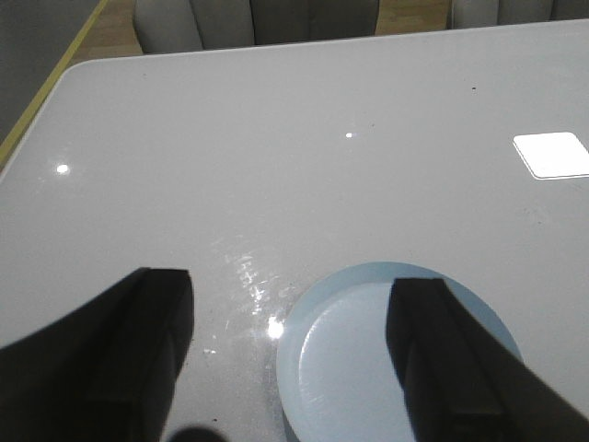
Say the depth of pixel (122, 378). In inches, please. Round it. Approximately 3 in.
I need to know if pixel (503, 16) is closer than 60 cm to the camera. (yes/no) No.
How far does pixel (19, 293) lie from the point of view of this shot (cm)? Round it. It's about 44 cm away.
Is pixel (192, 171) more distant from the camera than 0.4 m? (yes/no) Yes.
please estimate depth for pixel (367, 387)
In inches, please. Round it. 14 in, roughly.
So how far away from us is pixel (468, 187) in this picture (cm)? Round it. 50 cm from the camera.
